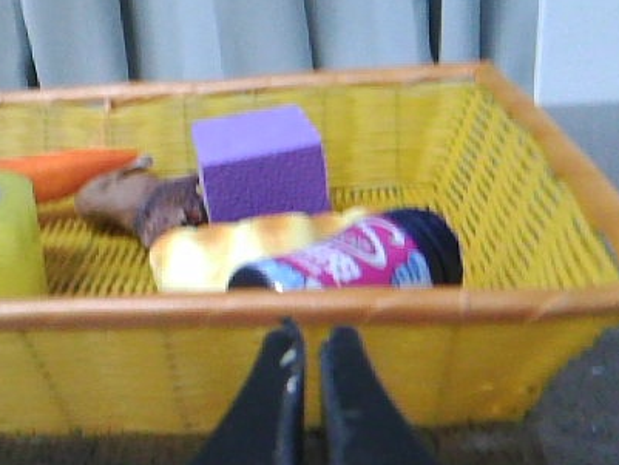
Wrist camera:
Question: what depth is the spot at (40, 255) at
Report lengths in inches.
Answer: 13.9 inches

Question: From the camera's point of view, which is nearer: the spot at (409, 166) or the spot at (37, 424)?
Answer: the spot at (37, 424)

Question: Given 38 inches, is the spot at (442, 113) nearer the camera than that?
Answer: yes

Question: Checking: how far is the spot at (59, 0) from my camera right now in inches?
Answer: 23.8 inches

